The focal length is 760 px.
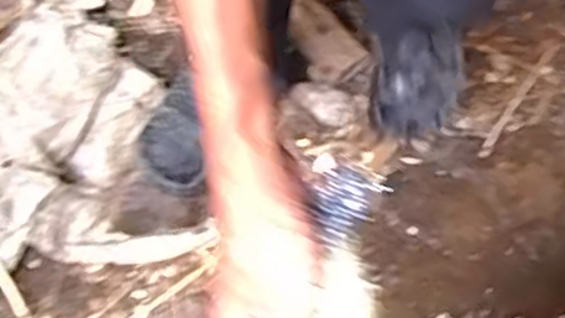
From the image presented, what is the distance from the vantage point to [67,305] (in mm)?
891

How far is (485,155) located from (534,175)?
6.4 cm

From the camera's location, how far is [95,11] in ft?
3.247

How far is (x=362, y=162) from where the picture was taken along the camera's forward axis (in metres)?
1.050

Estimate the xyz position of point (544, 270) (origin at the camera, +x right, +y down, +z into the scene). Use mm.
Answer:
(301, 127, 1001)

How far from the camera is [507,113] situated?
1.136 m

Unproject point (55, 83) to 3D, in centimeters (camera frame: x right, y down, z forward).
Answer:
(-28.2, -9.2, 90.7)

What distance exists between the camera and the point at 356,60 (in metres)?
1.075

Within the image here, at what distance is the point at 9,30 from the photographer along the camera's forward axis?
95.7 cm

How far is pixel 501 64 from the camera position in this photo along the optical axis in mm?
1212

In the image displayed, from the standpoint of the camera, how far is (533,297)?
98.3 centimetres

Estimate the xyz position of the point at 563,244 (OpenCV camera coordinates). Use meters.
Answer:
(0.326, 0.098, 1.014)

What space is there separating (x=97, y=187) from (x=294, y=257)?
0.597 metres

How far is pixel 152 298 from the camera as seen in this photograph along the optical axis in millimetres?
914
